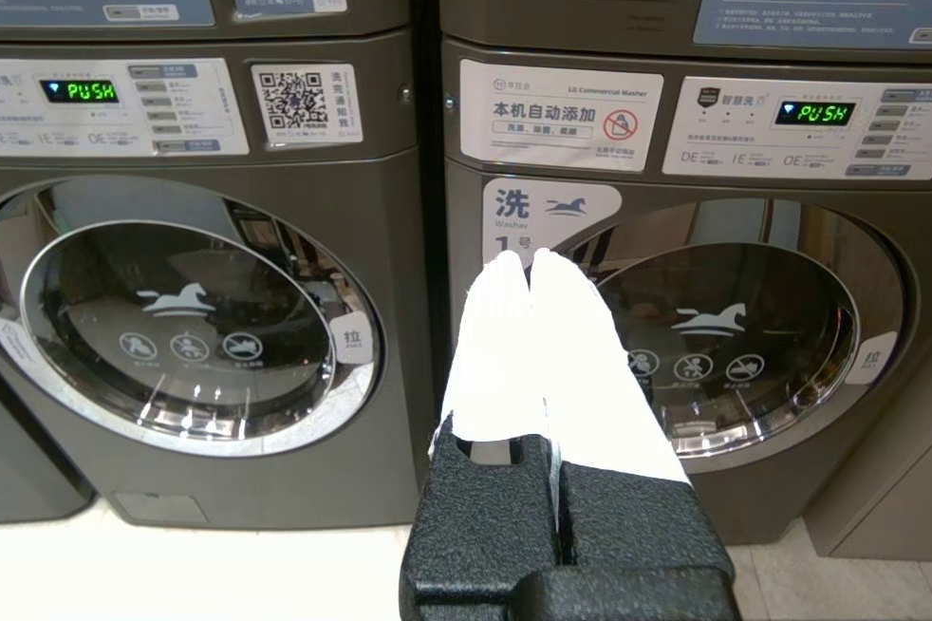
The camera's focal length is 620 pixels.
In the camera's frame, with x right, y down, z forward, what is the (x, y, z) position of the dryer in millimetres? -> (-392, -64, 769)
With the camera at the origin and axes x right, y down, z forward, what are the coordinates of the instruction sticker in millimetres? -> (69, -179, 620)
